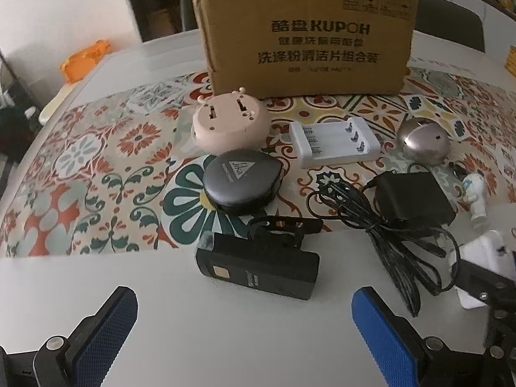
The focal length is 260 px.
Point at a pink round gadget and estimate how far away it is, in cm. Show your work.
Location: (231, 121)
Endpoints: (193, 127), (268, 114)
Apparent size = √((268 − 193)² + (127 − 114)²) = 76 px
Real size ≈ 6.5 cm
Distance from the camera = focal length × real size / apparent size = 260 × 6.5 / 76 = 22.2 cm
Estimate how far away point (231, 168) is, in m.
0.183
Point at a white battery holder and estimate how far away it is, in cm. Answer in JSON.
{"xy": [326, 143], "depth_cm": 21.6}
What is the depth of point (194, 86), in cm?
32.2
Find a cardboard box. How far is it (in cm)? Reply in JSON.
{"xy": [279, 31], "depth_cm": 20.3}
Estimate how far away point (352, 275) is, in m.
0.157
